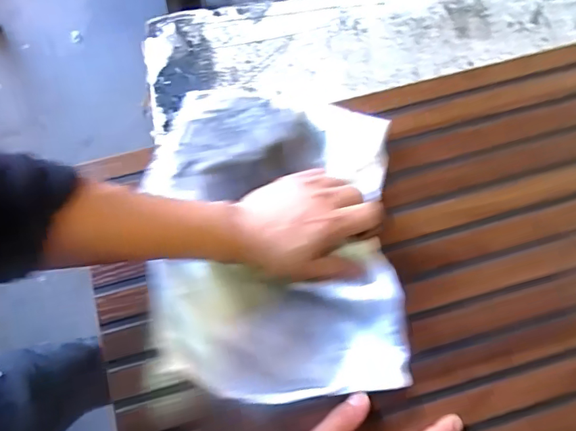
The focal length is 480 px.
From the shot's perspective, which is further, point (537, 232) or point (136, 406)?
point (537, 232)

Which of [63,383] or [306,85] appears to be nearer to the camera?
[306,85]

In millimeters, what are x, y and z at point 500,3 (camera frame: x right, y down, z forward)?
(236, -235, 537)

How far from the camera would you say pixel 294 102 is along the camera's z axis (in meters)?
0.477

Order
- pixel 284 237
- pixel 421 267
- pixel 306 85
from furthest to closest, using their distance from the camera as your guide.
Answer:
pixel 306 85 → pixel 421 267 → pixel 284 237

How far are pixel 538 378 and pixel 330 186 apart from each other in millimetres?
236

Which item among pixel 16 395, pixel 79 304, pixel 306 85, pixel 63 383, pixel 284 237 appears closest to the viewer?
pixel 284 237

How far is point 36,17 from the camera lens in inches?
62.71

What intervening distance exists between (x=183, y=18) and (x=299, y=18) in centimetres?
12.4

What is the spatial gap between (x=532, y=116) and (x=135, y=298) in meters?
0.415

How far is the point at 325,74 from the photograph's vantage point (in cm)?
50.2

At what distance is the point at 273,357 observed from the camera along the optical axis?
0.399 m

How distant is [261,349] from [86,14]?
154.7 centimetres

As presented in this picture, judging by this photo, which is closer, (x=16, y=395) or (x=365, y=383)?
(x=365, y=383)

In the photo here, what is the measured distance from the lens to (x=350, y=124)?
18.16 inches

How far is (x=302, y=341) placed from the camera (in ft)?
1.317

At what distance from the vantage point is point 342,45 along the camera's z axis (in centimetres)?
51.4

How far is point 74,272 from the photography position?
124.1cm

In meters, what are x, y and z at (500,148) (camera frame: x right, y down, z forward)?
(0.205, -0.064, 0.467)

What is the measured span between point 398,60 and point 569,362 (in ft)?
1.076

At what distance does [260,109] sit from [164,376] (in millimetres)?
255

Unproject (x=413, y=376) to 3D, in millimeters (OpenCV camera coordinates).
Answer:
(105, 134, 405)

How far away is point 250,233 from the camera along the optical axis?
0.385 meters
